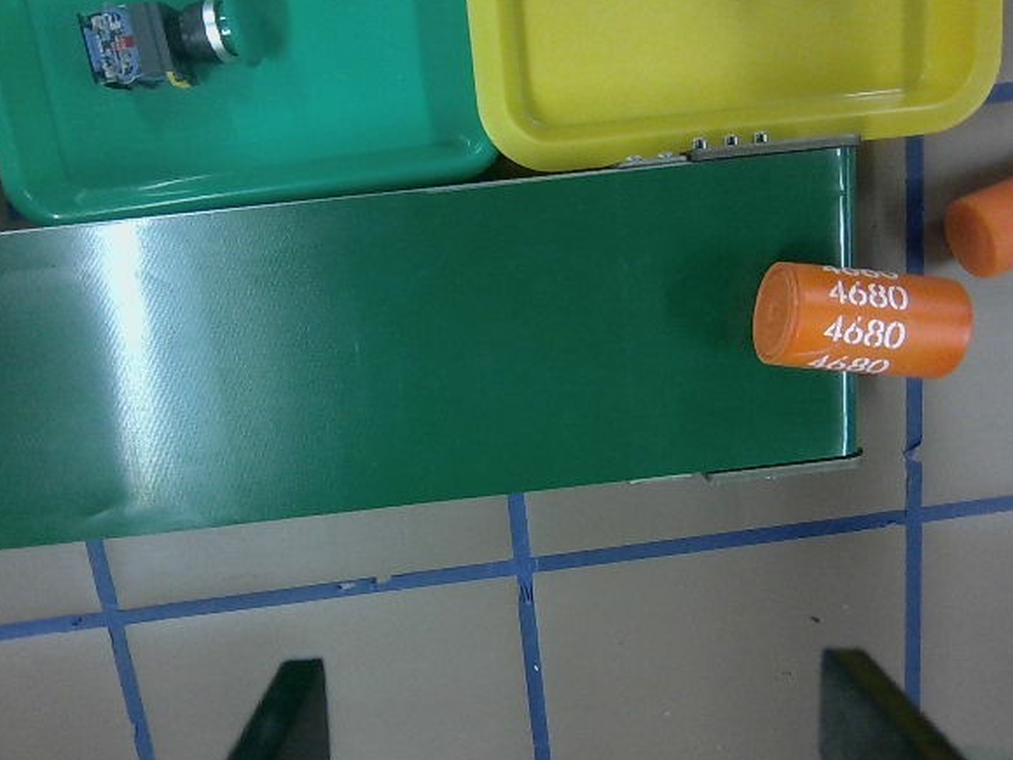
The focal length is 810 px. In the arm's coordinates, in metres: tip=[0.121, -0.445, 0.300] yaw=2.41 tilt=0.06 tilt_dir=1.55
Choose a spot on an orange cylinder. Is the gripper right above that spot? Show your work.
Orange cylinder: at (821, 317)
Going straight down, the gripper lands at: (515, 424)
Gap right in the picture ≈ 0.130 m
Gap up in the picture ≈ 0.052 m
Picture right, in the arm's axes = (cos(yaw), sin(yaw)) = (cos(2.41), sin(2.41)) = (-0.744, 0.668)
Picture up, in the arm's axes = (-sin(yaw), cos(yaw)) = (-0.668, -0.744)
Move = gap right · picture right + gap up · picture up = 0.130 · (-0.744, 0.668) + 0.052 · (-0.668, -0.744) = (-0.131, 0.048) m
Target = tip + move = (0.121, -0.445) + (-0.131, 0.048) = (-0.010, -0.397) m
Length of the move = √((-0.131)² + 0.048²) = 0.140 m
Lined up (within 0.02 m)? 0.140 ≥ 0.02, so no
